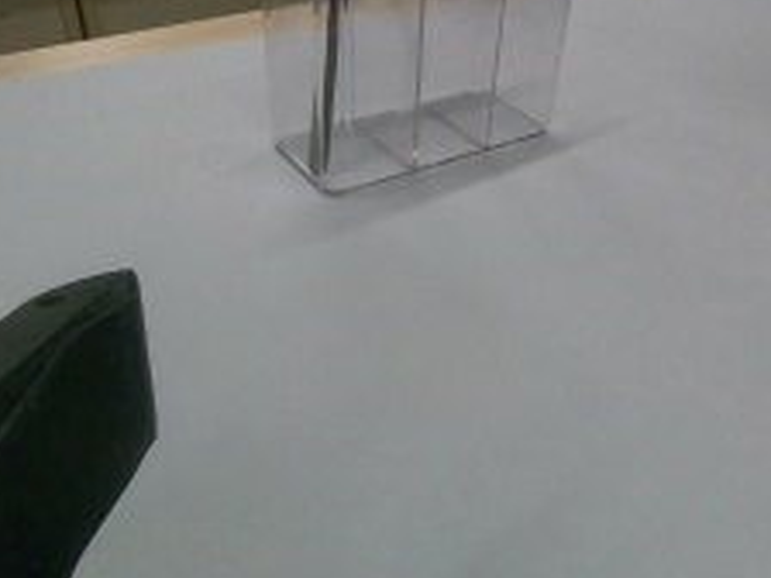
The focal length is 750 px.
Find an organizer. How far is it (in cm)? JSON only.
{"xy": [435, 5], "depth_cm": 29.1}
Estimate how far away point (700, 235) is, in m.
0.31
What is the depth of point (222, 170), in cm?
32.9
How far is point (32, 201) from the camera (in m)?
0.30
